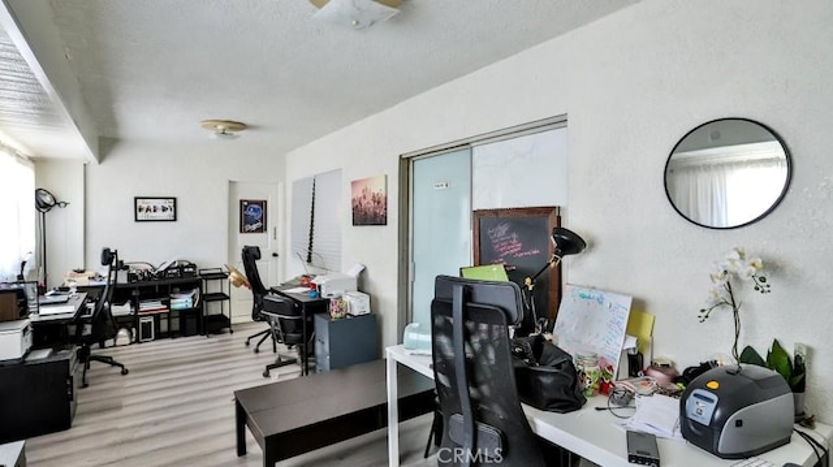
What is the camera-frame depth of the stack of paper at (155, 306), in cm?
520.7
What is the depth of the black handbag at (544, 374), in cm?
164.9
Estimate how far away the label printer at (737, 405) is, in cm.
133.4
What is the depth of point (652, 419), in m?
1.535
